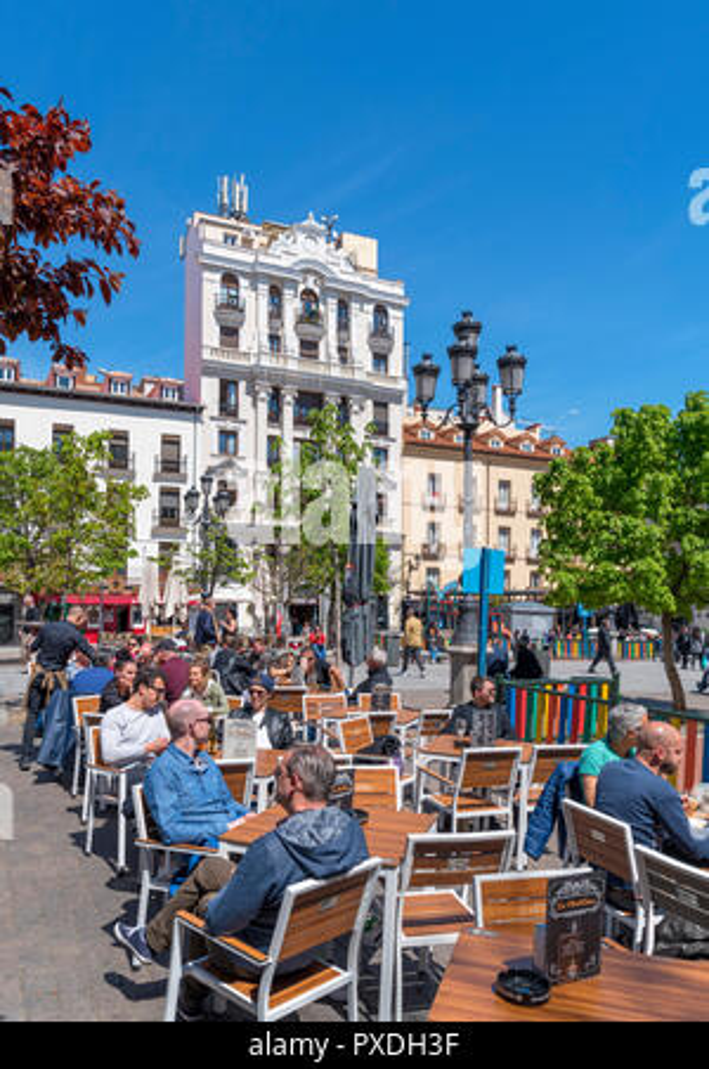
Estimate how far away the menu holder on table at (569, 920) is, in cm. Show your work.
Edge pixels: (573, 873), (565, 983)
True size ~ 34.3 cm
Size in the image = sqrt((573 - 565)**2 + (983 - 873)**2) = 110 px
Focal length ~ 800 px
Depth = focal length * true size / size in the image = 800 * 34.3 / 110 = 249.5 cm
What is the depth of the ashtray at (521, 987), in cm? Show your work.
Edge pixels: (493, 984), (550, 991)
True size ~ 17.3 cm
Size in the image = sqrt((550 - 493)**2 + (991 - 984)**2) = 57 px
Depth = focal length * true size / size in the image = 800 * 17.3 / 57 = 242.8 cm
